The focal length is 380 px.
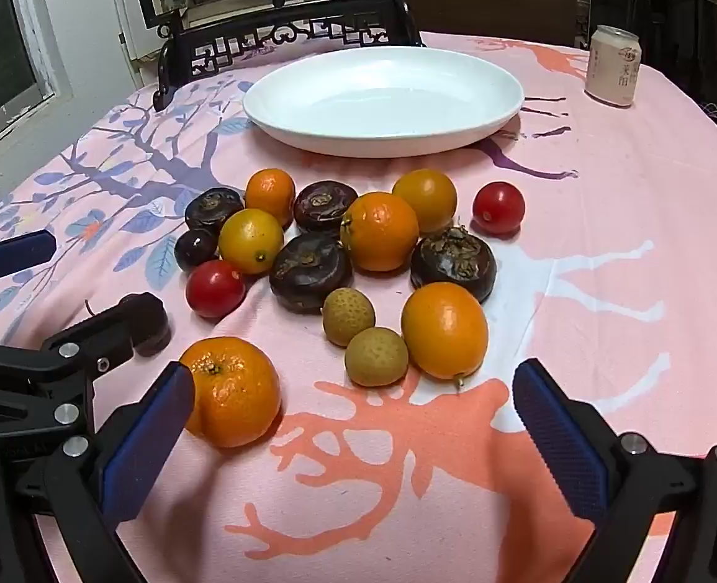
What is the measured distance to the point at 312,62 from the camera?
0.374m

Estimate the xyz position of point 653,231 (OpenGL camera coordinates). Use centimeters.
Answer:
(19.6, 3.4, -19.5)

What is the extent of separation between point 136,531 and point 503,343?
18.0 centimetres

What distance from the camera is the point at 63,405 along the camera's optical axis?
72 millimetres

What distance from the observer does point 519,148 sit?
271mm

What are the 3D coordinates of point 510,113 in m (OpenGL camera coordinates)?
(0.114, 0.129, -0.245)

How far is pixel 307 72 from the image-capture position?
1.216 ft

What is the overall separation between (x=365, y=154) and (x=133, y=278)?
0.572 feet

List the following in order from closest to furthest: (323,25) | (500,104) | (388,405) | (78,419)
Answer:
1. (78,419)
2. (388,405)
3. (500,104)
4. (323,25)

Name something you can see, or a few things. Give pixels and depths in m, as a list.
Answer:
- mandarin (231, 390): 0.130 m
- pink drink can (613, 66): 0.296 m

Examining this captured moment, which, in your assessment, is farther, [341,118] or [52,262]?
[341,118]

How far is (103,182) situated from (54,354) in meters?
0.309

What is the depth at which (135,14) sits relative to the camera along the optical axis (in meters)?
0.962

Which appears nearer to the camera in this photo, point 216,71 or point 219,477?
point 219,477

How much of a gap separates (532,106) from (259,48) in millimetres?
393

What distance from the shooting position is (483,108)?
0.308m

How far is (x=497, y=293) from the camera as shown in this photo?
183 mm

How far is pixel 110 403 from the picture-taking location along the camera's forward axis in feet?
0.515
